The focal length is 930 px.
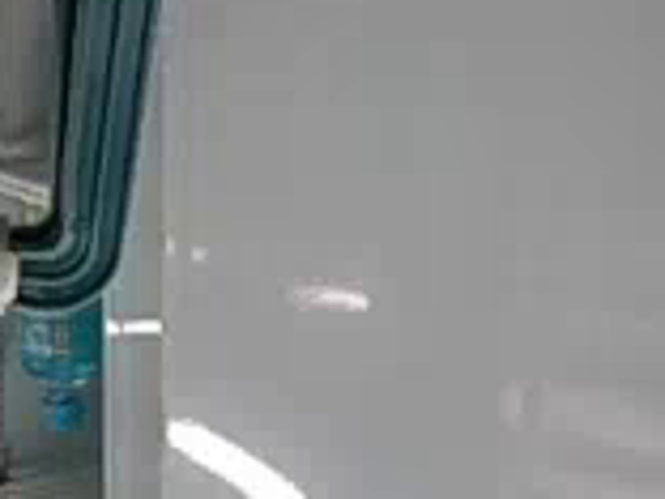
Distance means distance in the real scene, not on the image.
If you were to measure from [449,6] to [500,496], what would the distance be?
0.175 m

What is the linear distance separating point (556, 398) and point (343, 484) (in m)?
0.091

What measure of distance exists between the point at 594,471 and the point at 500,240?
0.347ft

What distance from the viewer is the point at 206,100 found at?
267mm

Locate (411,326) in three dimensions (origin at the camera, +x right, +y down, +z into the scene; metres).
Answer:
(0.024, 0.026, 0.321)

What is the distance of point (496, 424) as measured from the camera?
34.9 cm

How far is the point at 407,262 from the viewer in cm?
31.6

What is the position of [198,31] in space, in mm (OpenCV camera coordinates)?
(-39, -62, 263)

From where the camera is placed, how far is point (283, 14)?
278 mm

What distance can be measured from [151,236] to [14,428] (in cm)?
58.1

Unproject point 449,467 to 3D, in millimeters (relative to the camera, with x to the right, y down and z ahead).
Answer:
(39, 76, 341)

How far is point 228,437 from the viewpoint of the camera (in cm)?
29.0

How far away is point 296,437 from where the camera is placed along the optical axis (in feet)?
0.997

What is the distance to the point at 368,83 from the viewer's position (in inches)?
11.70

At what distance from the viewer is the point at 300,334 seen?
0.298 metres

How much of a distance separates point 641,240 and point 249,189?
16.2cm

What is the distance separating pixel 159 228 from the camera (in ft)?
0.873

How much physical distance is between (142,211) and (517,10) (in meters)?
0.142
